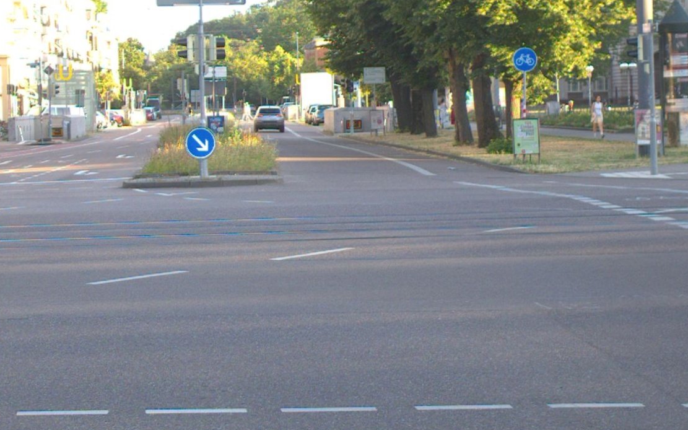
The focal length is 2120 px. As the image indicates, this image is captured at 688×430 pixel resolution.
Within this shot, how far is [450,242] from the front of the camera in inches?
900

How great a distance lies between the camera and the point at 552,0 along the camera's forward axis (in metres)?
60.3

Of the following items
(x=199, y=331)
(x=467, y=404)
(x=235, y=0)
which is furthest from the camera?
(x=235, y=0)

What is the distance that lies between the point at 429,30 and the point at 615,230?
173ft

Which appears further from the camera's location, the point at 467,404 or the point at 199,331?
the point at 199,331

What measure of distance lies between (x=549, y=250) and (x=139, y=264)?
13.9 feet

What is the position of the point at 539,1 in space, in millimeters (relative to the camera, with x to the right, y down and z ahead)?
(5676, -6167, 61870)

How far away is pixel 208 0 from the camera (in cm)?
4708

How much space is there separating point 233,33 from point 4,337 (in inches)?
1295

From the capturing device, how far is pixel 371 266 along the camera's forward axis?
20159 mm

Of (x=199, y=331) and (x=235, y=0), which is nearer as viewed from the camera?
(x=199, y=331)

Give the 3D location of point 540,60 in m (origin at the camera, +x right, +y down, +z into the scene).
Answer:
(4.91, -3.84, 53.32)

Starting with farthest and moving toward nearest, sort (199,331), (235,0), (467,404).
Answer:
(235,0)
(199,331)
(467,404)

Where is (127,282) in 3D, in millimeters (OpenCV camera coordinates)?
(-1911, 595, 18703)

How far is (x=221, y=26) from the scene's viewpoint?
1855 inches

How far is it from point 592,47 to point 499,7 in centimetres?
384

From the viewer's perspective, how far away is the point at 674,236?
22826 millimetres

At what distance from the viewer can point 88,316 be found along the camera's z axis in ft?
52.8

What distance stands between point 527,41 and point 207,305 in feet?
149

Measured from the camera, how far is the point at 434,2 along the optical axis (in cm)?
7518

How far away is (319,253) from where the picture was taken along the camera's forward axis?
71.8 feet

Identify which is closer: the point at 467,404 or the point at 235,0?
the point at 467,404

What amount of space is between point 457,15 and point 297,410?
5036cm
